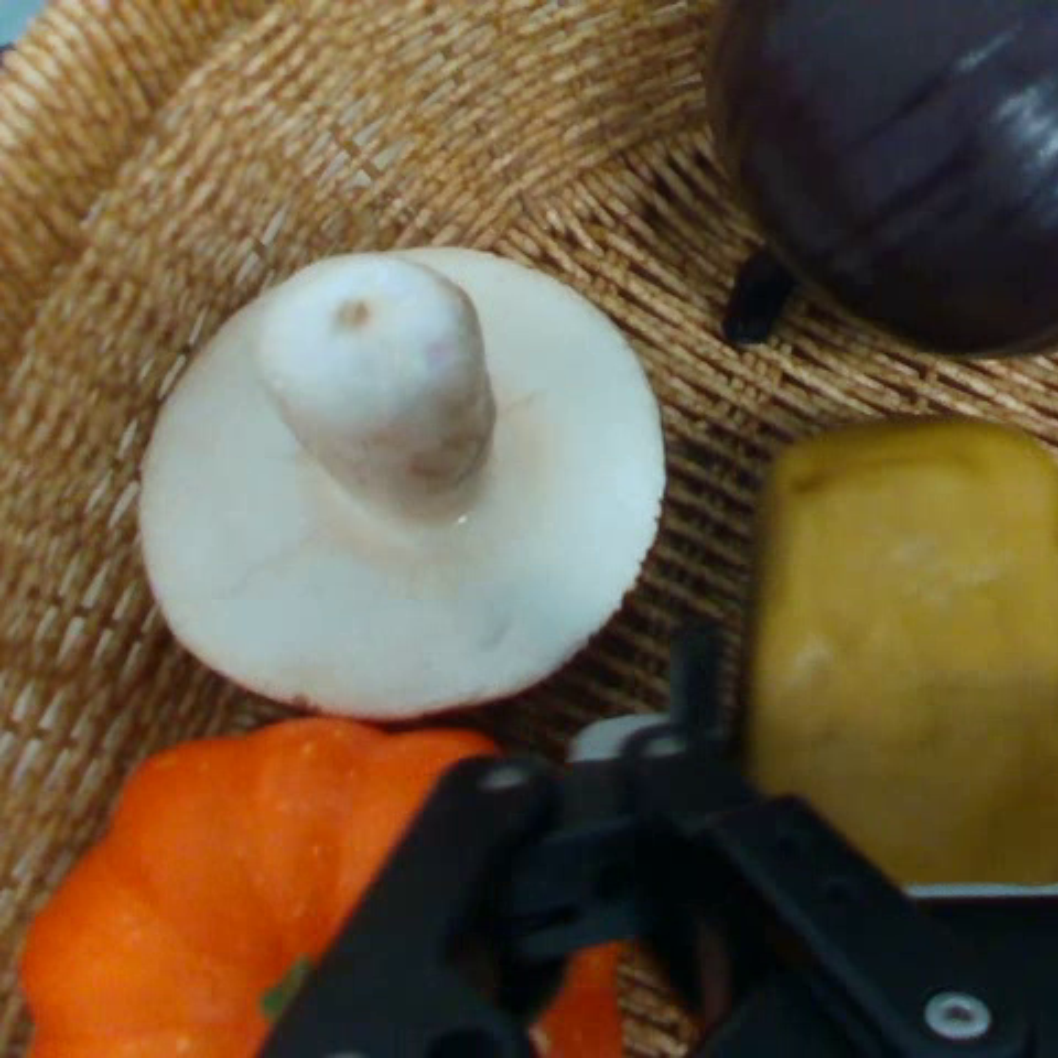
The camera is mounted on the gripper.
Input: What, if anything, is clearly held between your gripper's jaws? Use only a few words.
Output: Nothing that can be seen
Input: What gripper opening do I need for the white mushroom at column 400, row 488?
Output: 3.1 inches
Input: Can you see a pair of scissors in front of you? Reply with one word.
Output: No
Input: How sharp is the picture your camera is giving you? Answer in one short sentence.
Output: The picture is somewhat soft, with blur on the nearby gripper and some of the objects.
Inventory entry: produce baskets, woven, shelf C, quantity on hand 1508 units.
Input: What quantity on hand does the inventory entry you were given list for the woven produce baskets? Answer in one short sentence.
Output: The entry lists 1508 units on hand.
